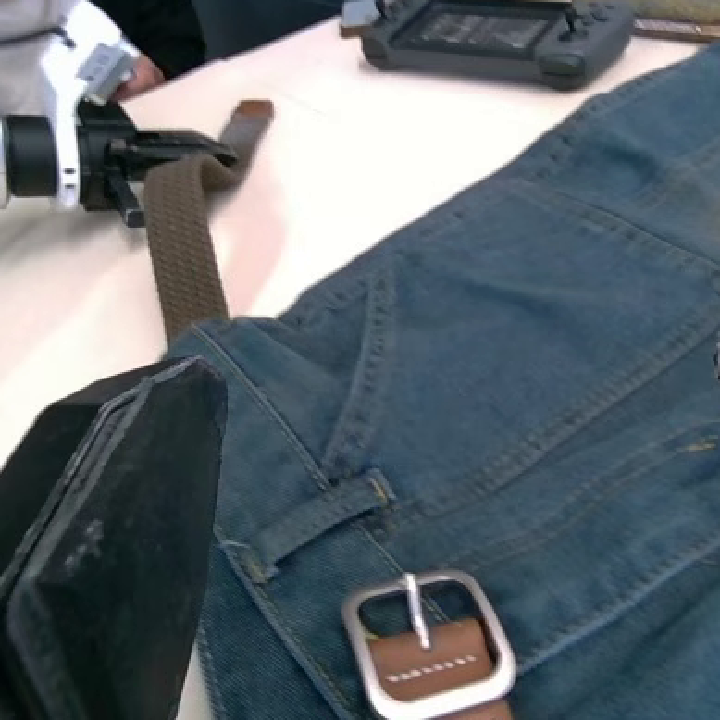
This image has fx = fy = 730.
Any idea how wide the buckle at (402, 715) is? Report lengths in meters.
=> It's about 0.041m across.
